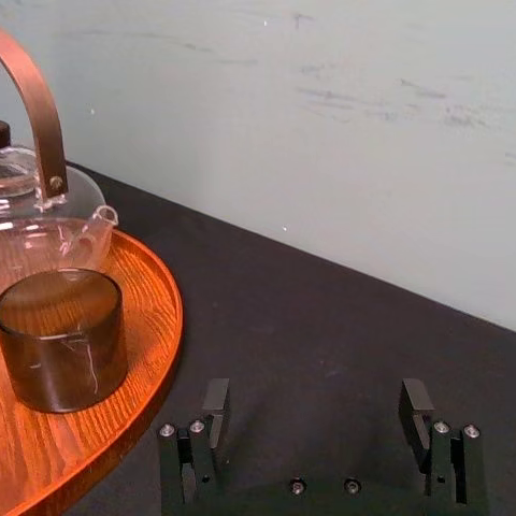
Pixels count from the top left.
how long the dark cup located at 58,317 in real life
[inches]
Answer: 3.3 inches.
